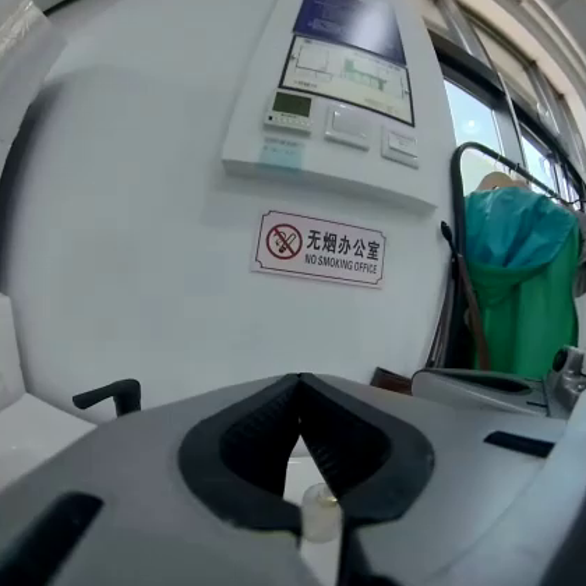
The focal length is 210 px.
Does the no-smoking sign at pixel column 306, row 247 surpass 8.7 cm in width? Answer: Yes.
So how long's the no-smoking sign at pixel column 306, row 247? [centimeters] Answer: 24.2
